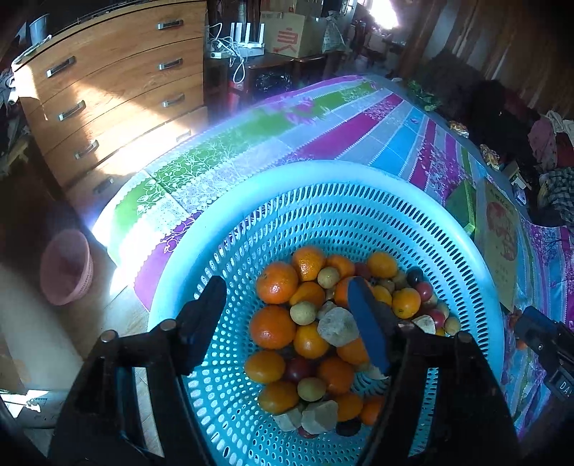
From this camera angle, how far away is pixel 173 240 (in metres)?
0.244

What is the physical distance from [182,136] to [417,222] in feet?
3.434

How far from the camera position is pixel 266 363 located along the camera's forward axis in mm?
170

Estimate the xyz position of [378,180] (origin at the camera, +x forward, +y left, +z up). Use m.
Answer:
(0.227, -0.107, 0.053)

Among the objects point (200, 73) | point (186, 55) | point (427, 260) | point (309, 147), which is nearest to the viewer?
point (427, 260)

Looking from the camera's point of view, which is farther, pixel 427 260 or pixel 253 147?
pixel 253 147

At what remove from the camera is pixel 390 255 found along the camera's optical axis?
274mm

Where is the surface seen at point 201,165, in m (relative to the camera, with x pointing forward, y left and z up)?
(0.314, 0.125, 0.096)

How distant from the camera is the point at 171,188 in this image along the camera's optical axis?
0.917 feet

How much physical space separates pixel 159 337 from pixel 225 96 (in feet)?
4.370

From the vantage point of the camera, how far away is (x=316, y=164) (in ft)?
0.681

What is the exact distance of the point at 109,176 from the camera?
2.276 feet

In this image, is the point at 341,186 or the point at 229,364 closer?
the point at 229,364

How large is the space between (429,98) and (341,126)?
0.747 metres

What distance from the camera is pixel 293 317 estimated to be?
18.7 centimetres

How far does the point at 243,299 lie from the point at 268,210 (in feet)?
0.292

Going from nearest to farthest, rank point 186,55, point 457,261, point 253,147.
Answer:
1. point 457,261
2. point 253,147
3. point 186,55

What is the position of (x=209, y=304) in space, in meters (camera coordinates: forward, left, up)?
(0.087, 0.032, -0.033)

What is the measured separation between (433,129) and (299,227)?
844 millimetres

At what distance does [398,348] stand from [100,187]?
40.94 inches

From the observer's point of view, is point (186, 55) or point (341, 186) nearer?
point (341, 186)

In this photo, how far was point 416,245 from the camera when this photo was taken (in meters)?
0.252

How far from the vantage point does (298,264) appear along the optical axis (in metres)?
0.228
